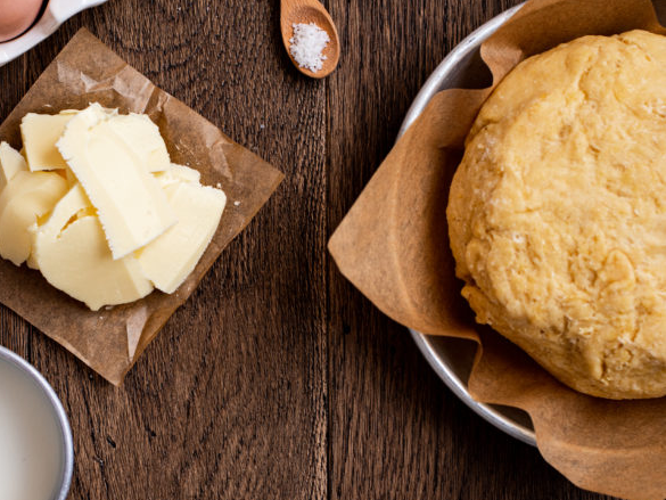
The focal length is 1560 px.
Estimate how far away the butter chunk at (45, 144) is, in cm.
63.5
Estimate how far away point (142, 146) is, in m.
0.638
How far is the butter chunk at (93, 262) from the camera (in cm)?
63.3
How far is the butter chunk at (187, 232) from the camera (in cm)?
63.8
